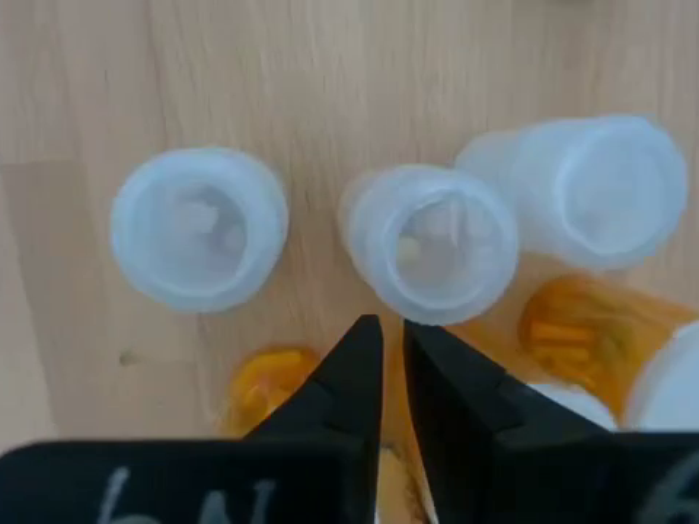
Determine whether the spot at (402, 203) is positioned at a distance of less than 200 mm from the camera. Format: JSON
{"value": true}
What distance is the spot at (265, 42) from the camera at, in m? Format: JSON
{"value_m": 0.137}
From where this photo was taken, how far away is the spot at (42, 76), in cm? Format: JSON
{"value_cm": 26.5}
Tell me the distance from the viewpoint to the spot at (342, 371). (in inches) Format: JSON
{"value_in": 3.0}
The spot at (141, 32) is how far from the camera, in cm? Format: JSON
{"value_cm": 26.5}
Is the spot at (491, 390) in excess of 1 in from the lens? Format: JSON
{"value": true}
